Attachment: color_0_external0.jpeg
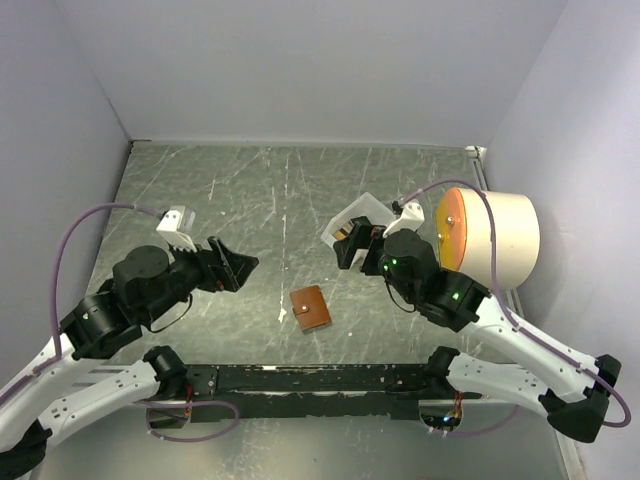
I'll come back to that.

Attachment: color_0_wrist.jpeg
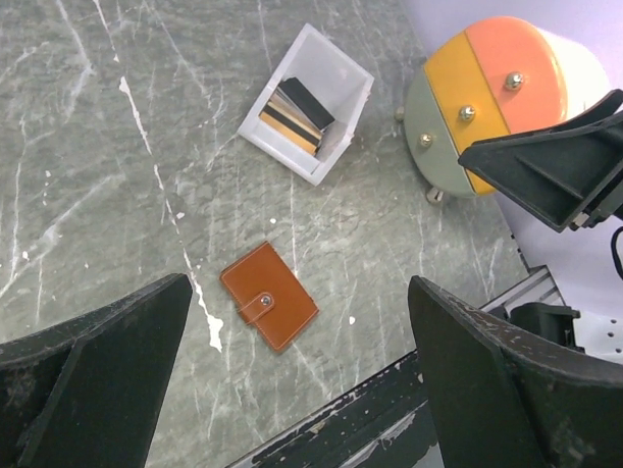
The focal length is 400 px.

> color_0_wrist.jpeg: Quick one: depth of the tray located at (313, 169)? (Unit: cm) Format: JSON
{"value_cm": 50.8}
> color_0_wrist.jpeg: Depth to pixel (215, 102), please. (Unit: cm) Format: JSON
{"value_cm": 51.0}
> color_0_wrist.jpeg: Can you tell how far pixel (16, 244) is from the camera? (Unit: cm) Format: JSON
{"value_cm": 35.2}
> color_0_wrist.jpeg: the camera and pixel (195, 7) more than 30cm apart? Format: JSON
{"value": true}
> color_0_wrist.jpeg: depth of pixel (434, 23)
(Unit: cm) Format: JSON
{"value_cm": 85.1}
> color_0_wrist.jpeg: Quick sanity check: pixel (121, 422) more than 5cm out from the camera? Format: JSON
{"value": true}
